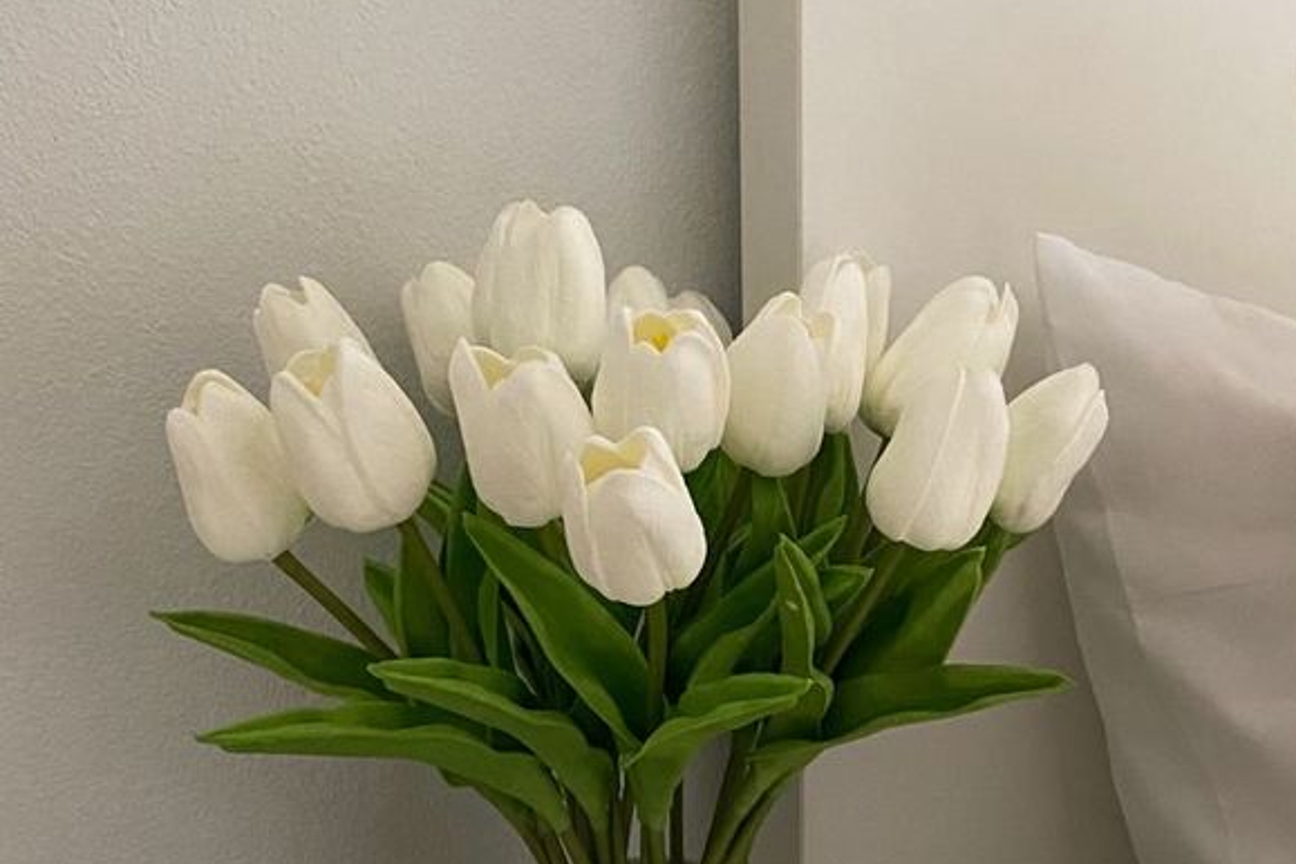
As seen in the photo, which lies farther from the camera: the green leaf at (397, 744) or the spot at pixel (822, 804)? Format: JSON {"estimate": "spot at pixel (822, 804)"}
Work out how far the spot at pixel (1008, 34) is from the camera's viewpoint. I need it in millimetres. Format: JSON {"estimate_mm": 1012}
I need to know if the spot at pixel (726, 86) is closer than 2000 millimetres to the camera. Format: JSON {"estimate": true}
Tell me the distance from the viewpoint to the spot at pixel (1279, 708). I need it in millimetres. Format: JSON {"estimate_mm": 969}
How far from the spot at pixel (1008, 34) is the green leaf at (397, 744) (millimetres)? Format: JSON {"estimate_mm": 332}
